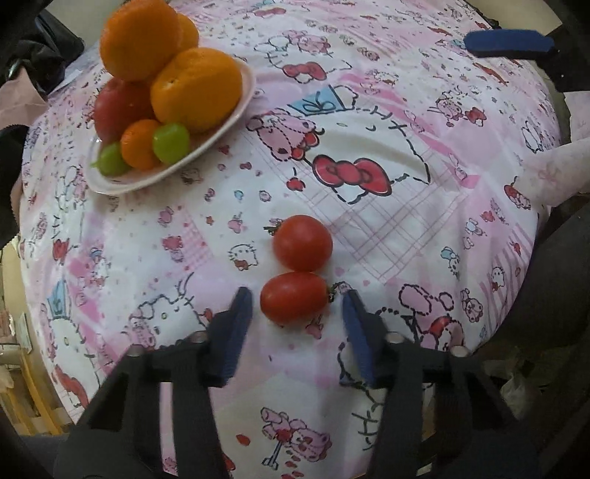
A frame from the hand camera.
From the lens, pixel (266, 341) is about 5 inches away.
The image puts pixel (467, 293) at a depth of 5 inches.
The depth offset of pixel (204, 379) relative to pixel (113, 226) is -3 inches.
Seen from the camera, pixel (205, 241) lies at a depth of 6 inches.
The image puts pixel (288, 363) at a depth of 5 inches.
